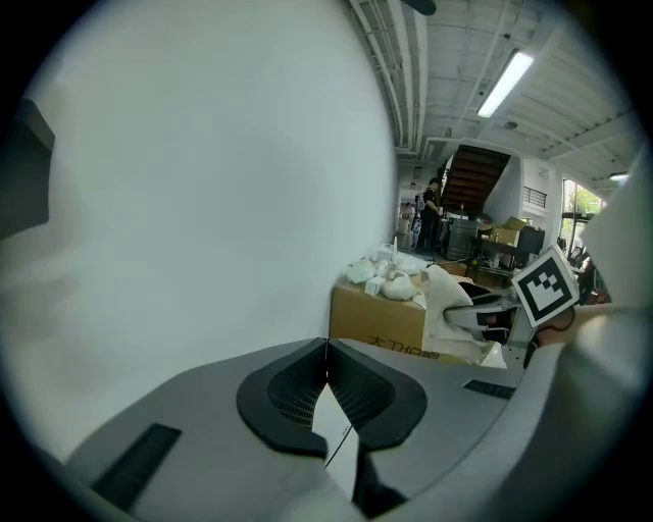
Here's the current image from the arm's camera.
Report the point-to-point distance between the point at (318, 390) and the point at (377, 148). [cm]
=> Approx. 173.4 cm.
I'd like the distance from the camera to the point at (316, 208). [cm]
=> Approx. 54.4 cm.
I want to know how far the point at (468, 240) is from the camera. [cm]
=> Approx. 242.4 cm.
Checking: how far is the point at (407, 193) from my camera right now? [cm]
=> Approx. 423.3 cm.
